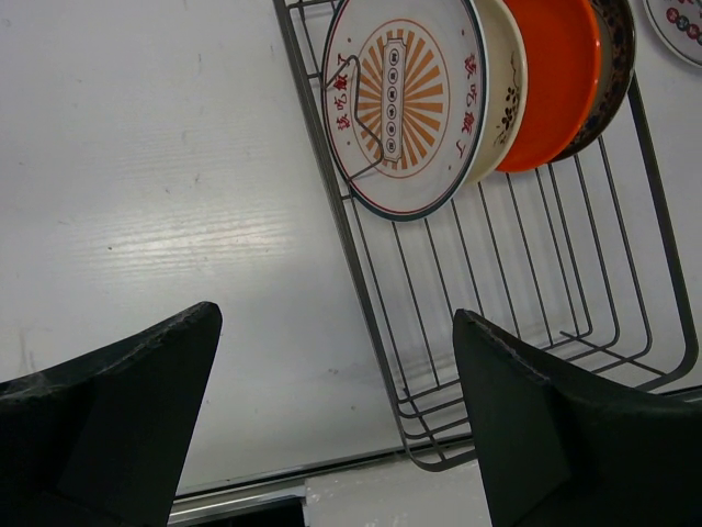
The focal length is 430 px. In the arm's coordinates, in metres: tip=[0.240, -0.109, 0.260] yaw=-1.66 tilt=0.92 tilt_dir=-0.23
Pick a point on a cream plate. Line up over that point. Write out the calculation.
Cream plate: pixel (502, 99)
Spot straight below the gripper: (293, 292)
Gap right in the picture ~ 0.130 m
Gap up in the picture ~ 0.135 m
Picture right, in the arm's axes = (cos(yaw), sin(yaw)) = (cos(-1.66), sin(-1.66)) = (-0.089, -0.996)
Picture up, in the arm's axes = (-sin(yaw), cos(yaw)) = (0.996, -0.089)
Move = gap right * picture right + gap up * picture up = 0.130 * (-0.089, -0.996) + 0.135 * (0.996, -0.089) = (0.123, -0.141) m
Target = tip + move = (0.240, -0.109) + (0.123, -0.141) = (0.363, -0.250) m
Length of the move = sqrt(0.123**2 + (-0.141)**2) = 0.187 m
Lined up to begin with (within 0.02 m)? 0.187 >= 0.02, so no
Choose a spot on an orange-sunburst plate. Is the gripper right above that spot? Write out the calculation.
Orange-sunburst plate: pixel (399, 103)
Spot straight below the gripper: (293, 292)
Gap right in the picture ~ 0.070 m
Gap up in the picture ~ 0.142 m
Picture right, in the arm's axes = (cos(yaw), sin(yaw)) = (cos(-1.66), sin(-1.66)) = (-0.089, -0.996)
Picture up, in the arm's axes = (-sin(yaw), cos(yaw)) = (0.996, -0.089)
Move = gap right * picture right + gap up * picture up = 0.070 * (-0.089, -0.996) + 0.142 * (0.996, -0.089) = (0.135, -0.082) m
Target = tip + move = (0.240, -0.109) + (0.135, -0.082) = (0.375, -0.191) m
Length of the move = sqrt(0.135**2 + (-0.082)**2) = 0.158 m
Lined up (within 0.02 m)? 0.158 >= 0.02, so no
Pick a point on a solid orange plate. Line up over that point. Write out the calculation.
Solid orange plate: pixel (548, 78)
Spot straight below the gripper: (293, 292)
Gap right in the picture ~ 0.180 m
Gap up in the picture ~ 0.165 m
Picture right, in the arm's axes = (cos(yaw), sin(yaw)) = (cos(-1.66), sin(-1.66)) = (-0.089, -0.996)
Picture up, in the arm's axes = (-sin(yaw), cos(yaw)) = (0.996, -0.089)
Move = gap right * picture right + gap up * picture up = 0.180 * (-0.089, -0.996) + 0.165 * (0.996, -0.089) = (0.148, -0.194) m
Target = tip + move = (0.240, -0.109) + (0.148, -0.194) = (0.388, -0.303) m
Length of the move = sqrt(0.148**2 + (-0.194)**2) = 0.244 m
Lined up to begin with (within 0.02 m)? 0.244 >= 0.02, so no
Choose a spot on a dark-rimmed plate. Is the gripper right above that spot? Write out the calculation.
Dark-rimmed plate: pixel (612, 66)
Spot straight below the gripper: (293, 292)
Gap right in the picture ~ 0.211 m
Gap up in the picture ~ 0.164 m
Picture right, in the arm's axes = (cos(yaw), sin(yaw)) = (cos(-1.66), sin(-1.66)) = (-0.089, -0.996)
Picture up, in the arm's axes = (-sin(yaw), cos(yaw)) = (0.996, -0.089)
Move = gap right * picture right + gap up * picture up = 0.211 * (-0.089, -0.996) + 0.164 * (0.996, -0.089) = (0.145, -0.225) m
Target = tip + move = (0.240, -0.109) + (0.145, -0.225) = (0.385, -0.334) m
Length of the move = sqrt(0.145**2 + (-0.225)**2) = 0.268 m
Lined up (within 0.02 m)? 0.268 >= 0.02, so no
